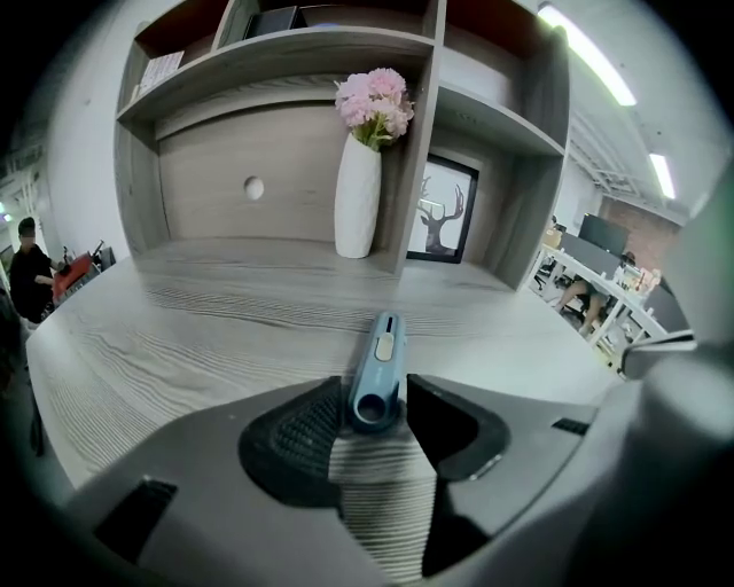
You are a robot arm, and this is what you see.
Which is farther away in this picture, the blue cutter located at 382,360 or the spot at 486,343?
The spot at 486,343 lies farther out.
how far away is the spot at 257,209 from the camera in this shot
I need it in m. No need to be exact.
Close to 0.32m.
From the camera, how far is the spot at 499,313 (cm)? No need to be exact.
I'd estimate 21cm.
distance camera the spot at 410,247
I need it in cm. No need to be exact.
33cm from the camera.
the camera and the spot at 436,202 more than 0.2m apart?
Yes.
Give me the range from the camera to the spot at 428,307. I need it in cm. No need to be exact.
20cm or so.
